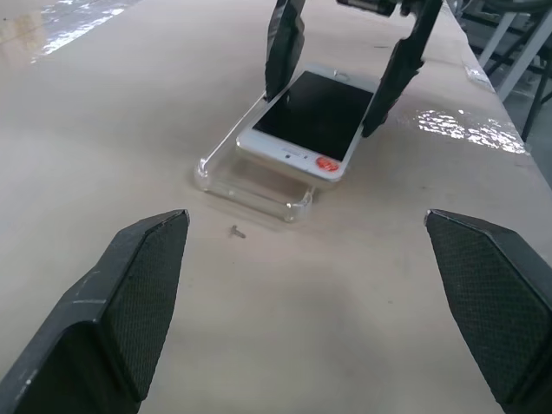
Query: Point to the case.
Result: x=259, y=177
